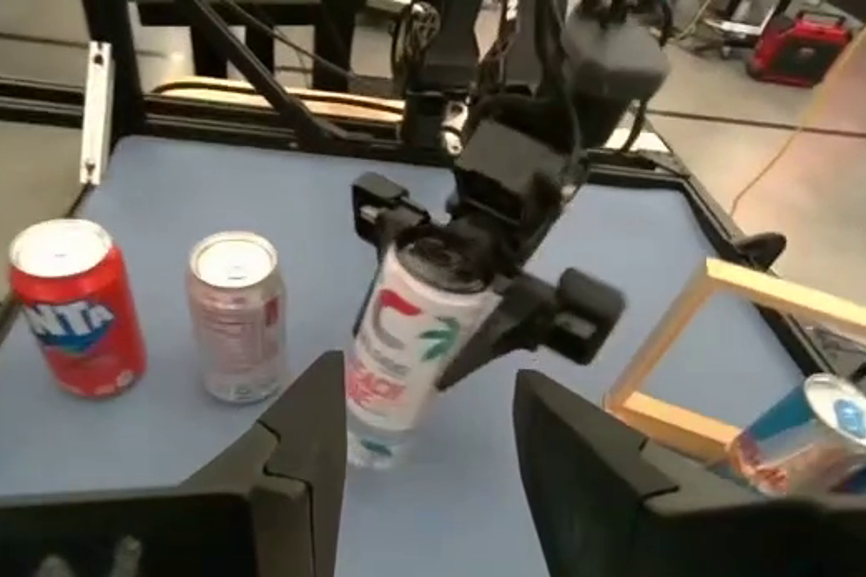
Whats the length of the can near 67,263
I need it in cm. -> 12.9 cm
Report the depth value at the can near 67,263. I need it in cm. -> 32.5 cm
